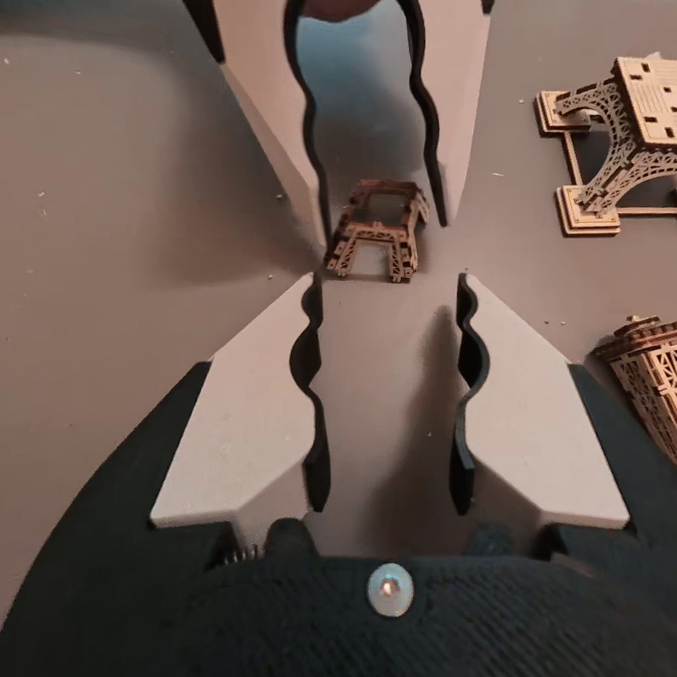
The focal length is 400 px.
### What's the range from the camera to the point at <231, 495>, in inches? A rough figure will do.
3 in

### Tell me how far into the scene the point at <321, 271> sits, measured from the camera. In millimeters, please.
172 mm

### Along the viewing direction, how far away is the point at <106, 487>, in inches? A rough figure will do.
3 in

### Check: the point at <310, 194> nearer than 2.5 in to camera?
no

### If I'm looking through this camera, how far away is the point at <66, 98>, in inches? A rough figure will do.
8 in

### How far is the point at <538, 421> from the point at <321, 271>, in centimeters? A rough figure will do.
12 cm

